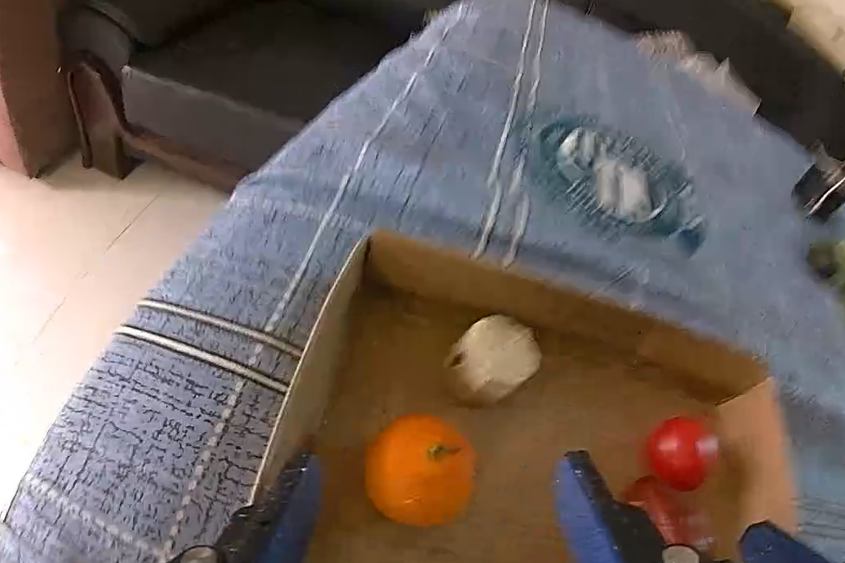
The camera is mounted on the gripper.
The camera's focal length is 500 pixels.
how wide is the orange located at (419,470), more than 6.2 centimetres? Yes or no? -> no
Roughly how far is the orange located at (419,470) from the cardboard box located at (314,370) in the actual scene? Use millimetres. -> about 46 millimetres
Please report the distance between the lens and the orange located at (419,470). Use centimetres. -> about 14.5 centimetres
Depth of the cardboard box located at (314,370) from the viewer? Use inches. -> about 6.1 inches
